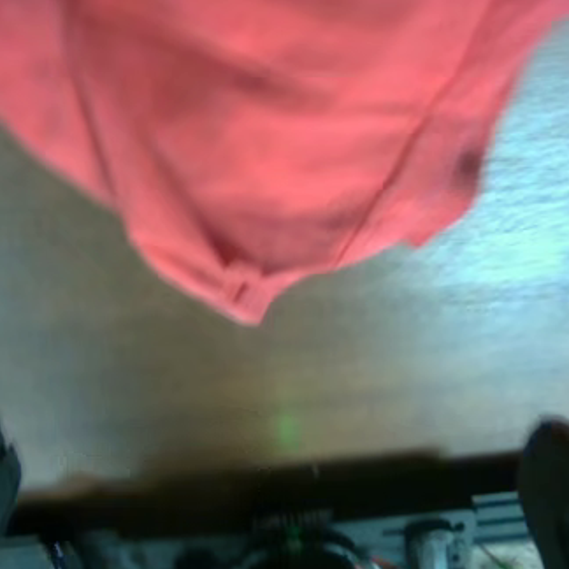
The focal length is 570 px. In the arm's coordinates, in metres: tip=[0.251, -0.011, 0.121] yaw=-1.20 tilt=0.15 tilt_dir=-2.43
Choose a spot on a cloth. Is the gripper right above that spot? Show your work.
Cloth: at (260, 102)
Going straight down, the gripper lands at: (249, 193)
Offset right in the picture ≈ 0.004 m
Offset up in the picture ≈ 0.032 m
Picture right, in the arm's axes = (cos(yaw), sin(yaw)) = (cos(-1.20), sin(-1.20)) = (0.362, -0.932)
Picture up, in the arm's axes = (-sin(yaw), cos(yaw)) = (0.932, 0.362)
Move = offset right × picture right + offset up × picture up = 0.004 × (0.362, -0.932) + 0.032 × (0.932, 0.362) = (0.031, 0.008) m
Target = tip + move = (0.251, -0.011) + (0.031, 0.008) = (0.282, -0.003) m
Distance to move = √(0.031² + 0.008²) = 0.032 m
Lined up (within 0.02 m)? 0.032 ≥ 0.02, so no
